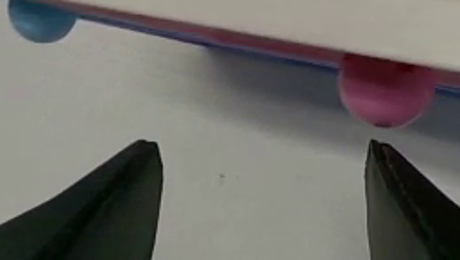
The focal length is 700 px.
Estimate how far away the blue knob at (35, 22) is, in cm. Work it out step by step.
Real span: about 1.7 cm
Endpoints: (10, 16), (69, 31)
Span in the image = sqrt((69 - 10)^2 + (31 - 16)^2) = 61 px
Distance from the camera = focal length * real span / span in the image = 700 * 1.7 / 61 = 19.5 cm
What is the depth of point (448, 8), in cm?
9.2
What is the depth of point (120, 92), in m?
0.349
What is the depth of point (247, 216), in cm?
30.0
